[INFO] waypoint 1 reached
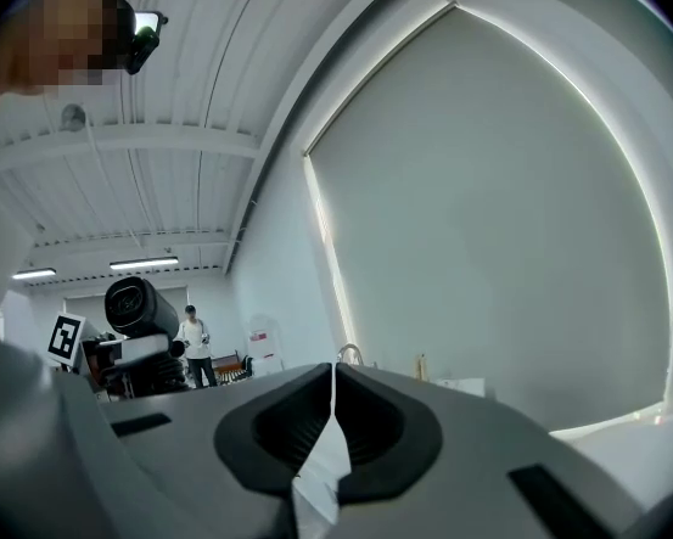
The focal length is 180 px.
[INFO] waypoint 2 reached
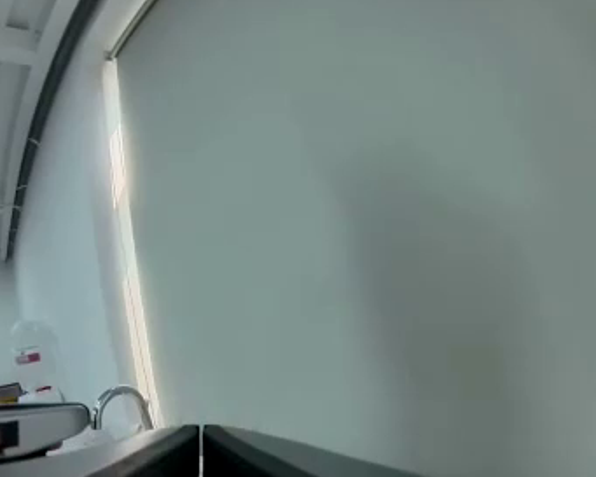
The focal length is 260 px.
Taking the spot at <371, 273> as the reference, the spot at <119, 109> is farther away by 0.49 m.
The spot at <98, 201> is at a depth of 0.81 m.
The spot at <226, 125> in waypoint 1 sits 1.28 m from the camera.
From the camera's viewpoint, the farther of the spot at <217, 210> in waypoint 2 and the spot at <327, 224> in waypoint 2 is the spot at <217, 210> in waypoint 2.
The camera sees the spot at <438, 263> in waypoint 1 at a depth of 0.78 m.
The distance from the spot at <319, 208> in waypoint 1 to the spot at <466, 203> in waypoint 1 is 1.02 m.
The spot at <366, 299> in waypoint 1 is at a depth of 1.11 m.
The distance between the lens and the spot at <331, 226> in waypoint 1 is 1.33 m.
